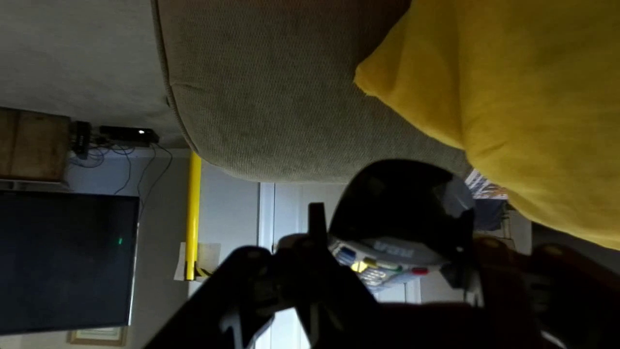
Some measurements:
- camera proximity the yellow pillow seen at (537,106) vs the remote control seen at (397,248): the remote control
- the yellow pillow seen at (537,106) ↔ the remote control seen at (397,248) distance: 0.12 m
- foreground pick, point (274,232) vs point (540,306): point (540,306)
